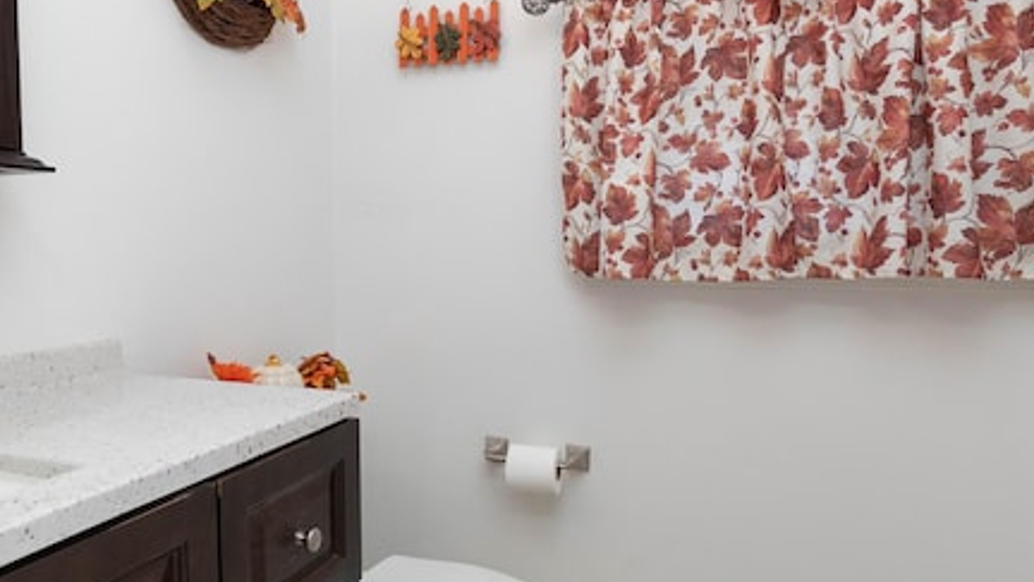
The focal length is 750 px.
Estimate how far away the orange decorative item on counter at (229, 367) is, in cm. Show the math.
Endpoints: (207, 361), (256, 377)
Physical size ~ 10.6 cm
Apparent size = sqrt((256 - 207)**2 + (377 - 361)**2) = 52 px
Depth = focal length * physical size / apparent size = 750 * 10.6 / 52 = 152.9 cm
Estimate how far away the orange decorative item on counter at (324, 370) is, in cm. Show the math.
Endpoints: (297, 370), (349, 370)
Physical size ~ 11.8 cm
Apparent size = 349 - 297 = 52 px
Depth = focal length * physical size / apparent size = 750 * 11.8 / 52 = 170.2 cm
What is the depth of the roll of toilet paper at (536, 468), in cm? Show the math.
Endpoints: (503, 469), (560, 469)
Physical size ~ 13.9 cm
Apparent size = 560 - 503 = 57 px
Depth = focal length * physical size / apparent size = 750 * 13.9 / 57 = 182.9 cm
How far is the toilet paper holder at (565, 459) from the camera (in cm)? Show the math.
Endpoints: (483, 447), (590, 460)
Physical size ~ 27.1 cm
Apparent size = sqrt((590 - 483)**2 + (460 - 447)**2) = 108 px
Depth = focal length * physical size / apparent size = 750 * 27.1 / 108 = 188.2 cm
